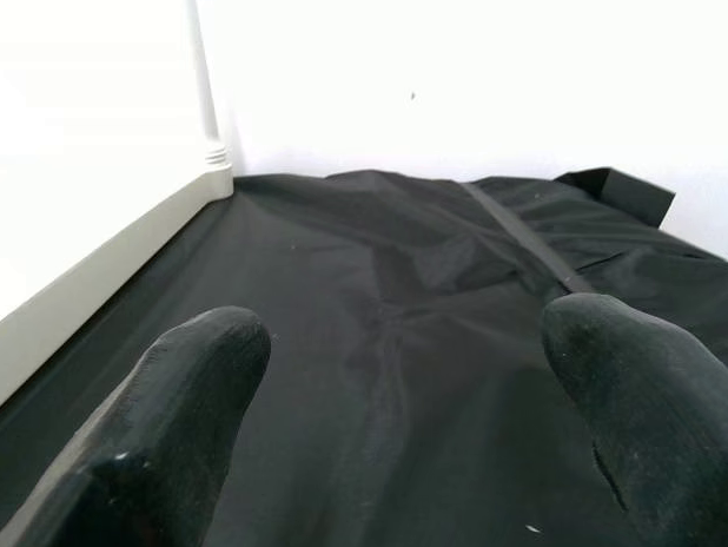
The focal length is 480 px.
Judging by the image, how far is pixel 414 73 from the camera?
2.049 ft

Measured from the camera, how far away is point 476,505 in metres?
0.161

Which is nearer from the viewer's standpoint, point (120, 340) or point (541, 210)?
point (120, 340)

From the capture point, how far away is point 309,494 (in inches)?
6.58

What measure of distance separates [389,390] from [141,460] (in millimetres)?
166

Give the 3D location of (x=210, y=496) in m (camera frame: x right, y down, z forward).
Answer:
(-0.024, 0.034, 0.073)

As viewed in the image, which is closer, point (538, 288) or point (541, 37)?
point (538, 288)

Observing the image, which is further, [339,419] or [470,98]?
[470,98]

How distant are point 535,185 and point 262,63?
38.5 cm

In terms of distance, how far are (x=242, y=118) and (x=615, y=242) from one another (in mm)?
481

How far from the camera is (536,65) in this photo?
619 mm

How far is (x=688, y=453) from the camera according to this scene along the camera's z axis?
0.062 meters

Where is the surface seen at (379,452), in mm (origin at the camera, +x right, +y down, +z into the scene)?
(6, 69, 184)

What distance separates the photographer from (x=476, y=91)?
2.072 ft

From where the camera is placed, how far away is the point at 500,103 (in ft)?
2.086

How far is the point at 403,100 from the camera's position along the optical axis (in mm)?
636

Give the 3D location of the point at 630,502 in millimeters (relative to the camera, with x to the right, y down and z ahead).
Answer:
(41, 35, 73)

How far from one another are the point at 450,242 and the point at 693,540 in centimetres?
34.5

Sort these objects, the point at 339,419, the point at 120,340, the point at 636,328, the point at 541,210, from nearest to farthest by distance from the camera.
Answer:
the point at 636,328
the point at 339,419
the point at 120,340
the point at 541,210

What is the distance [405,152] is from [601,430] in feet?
2.001

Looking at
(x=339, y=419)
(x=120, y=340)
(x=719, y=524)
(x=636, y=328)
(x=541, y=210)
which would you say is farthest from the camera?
(x=541, y=210)

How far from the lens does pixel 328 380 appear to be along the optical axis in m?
0.225

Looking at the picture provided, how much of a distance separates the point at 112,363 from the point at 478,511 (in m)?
0.191
